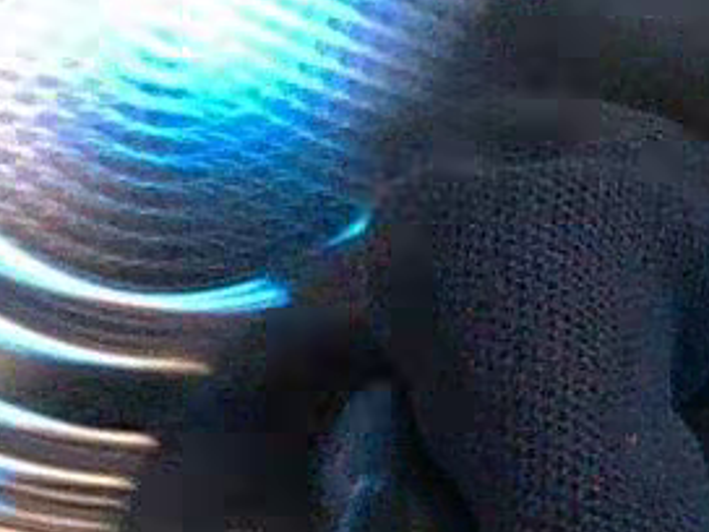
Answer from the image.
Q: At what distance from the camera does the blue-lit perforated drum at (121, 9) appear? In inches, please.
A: Around 19.2 inches
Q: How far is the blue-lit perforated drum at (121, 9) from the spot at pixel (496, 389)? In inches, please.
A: Around 17.8 inches
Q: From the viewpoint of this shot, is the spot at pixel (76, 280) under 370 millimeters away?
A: No
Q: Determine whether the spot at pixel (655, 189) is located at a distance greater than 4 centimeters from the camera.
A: Yes
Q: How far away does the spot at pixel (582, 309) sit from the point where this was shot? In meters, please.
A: Around 0.068 meters
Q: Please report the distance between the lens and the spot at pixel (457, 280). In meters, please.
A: Around 0.070 meters
